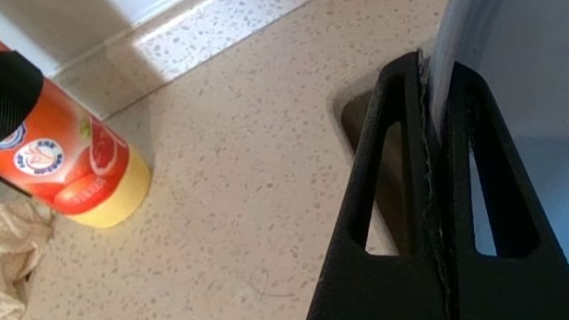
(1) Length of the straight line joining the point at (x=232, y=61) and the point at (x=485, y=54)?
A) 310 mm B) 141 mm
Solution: A)
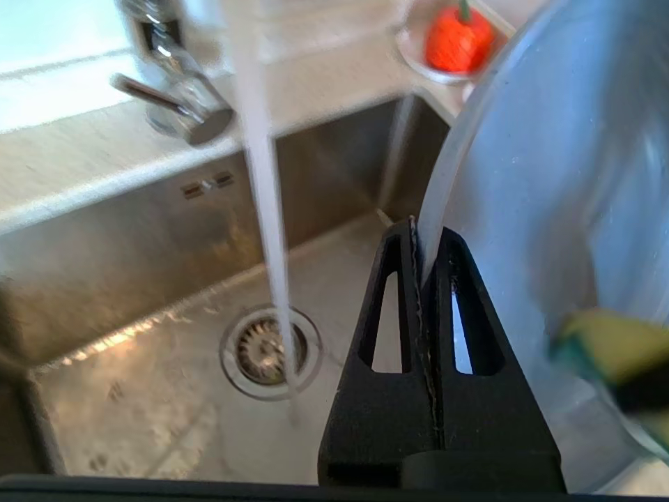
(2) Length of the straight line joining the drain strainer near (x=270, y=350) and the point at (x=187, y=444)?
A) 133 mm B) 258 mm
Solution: A)
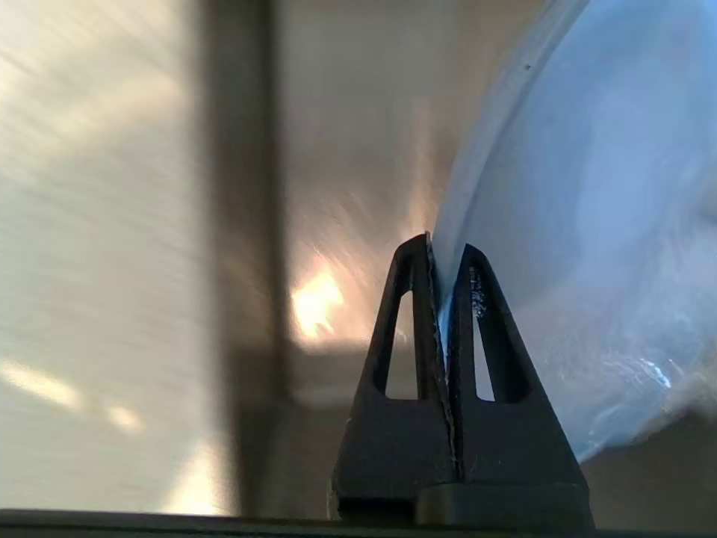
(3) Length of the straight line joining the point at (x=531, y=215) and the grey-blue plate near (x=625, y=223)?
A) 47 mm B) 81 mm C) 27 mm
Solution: A)
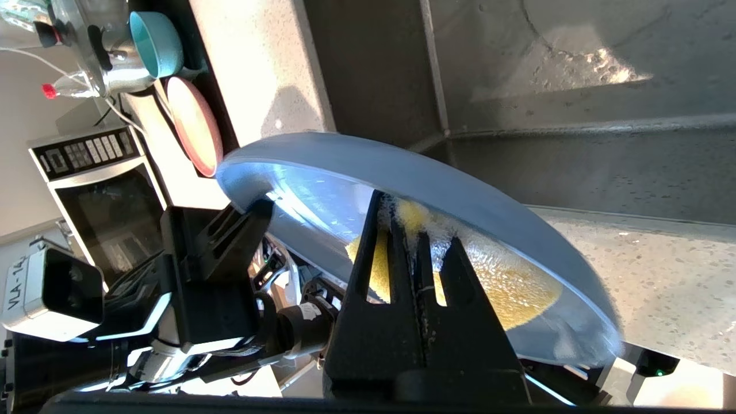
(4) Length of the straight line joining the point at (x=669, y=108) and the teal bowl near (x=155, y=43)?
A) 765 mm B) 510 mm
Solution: A)
